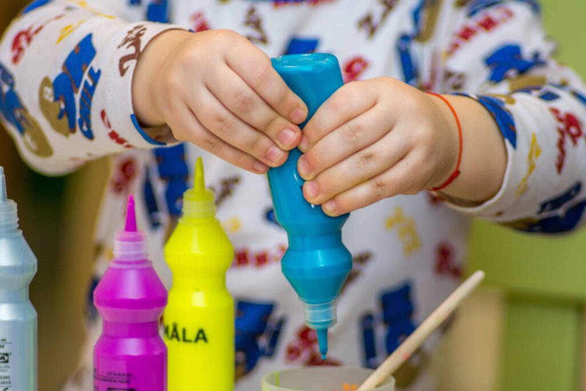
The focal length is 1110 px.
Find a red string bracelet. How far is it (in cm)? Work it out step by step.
Location: (459, 153)
Edges: (447, 186), (450, 103)
Size in the image = √((450 - 447)² + (186 - 103)²) = 83 px
Real size ≈ 5.5 cm
Distance = focal length × real size / size in the image = 1110 × 5.5 / 83 = 73.6 cm
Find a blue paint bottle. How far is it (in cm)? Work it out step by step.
Location: (308, 220)
Edges: (303, 55), (322, 356)
Size in the image = √((322 - 303)² + (356 - 55)²) = 302 px
Real size ≈ 17.6 cm
Distance = focal length × real size / size in the image = 1110 × 17.6 / 302 = 64.7 cm
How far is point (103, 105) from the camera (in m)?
0.763
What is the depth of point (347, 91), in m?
0.656
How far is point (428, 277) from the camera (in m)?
0.988
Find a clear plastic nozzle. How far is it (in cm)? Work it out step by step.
Location: (130, 239)
Edges: (130, 194), (130, 261)
Size in the image = 261 - 194 = 67 px
Real size ≈ 4.0 cm
Distance = focal length × real size / size in the image = 1110 × 4.0 / 67 = 66.3 cm
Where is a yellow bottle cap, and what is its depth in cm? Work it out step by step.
Location: (198, 197)
Edges: (198, 218), (200, 157)
Size in the image = √((200 - 198)² + (218 - 157)²) = 61 px
Real size ≈ 3.7 cm
Distance = focal length × real size / size in the image = 1110 × 3.7 / 61 = 67.3 cm
